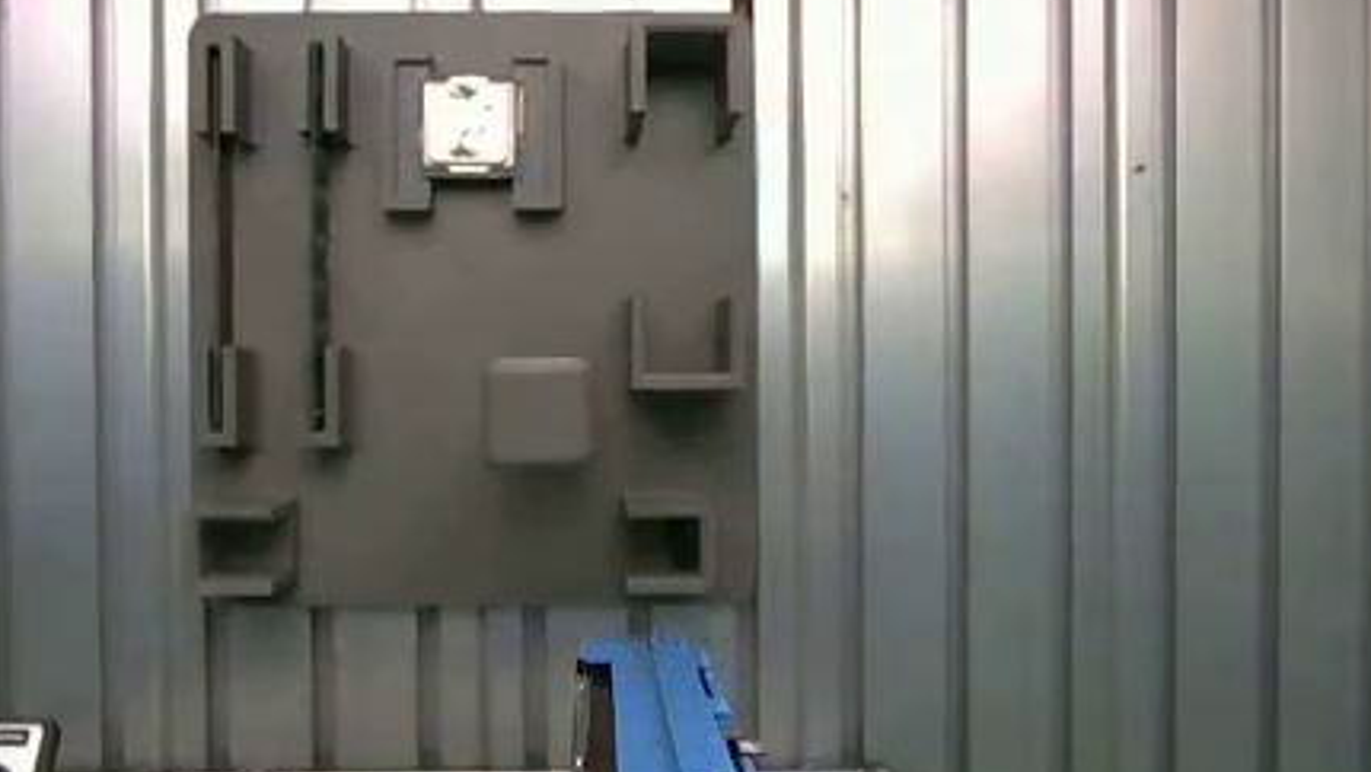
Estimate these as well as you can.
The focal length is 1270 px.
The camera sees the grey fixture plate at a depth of 46.1 cm.
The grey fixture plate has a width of 20.3 cm.
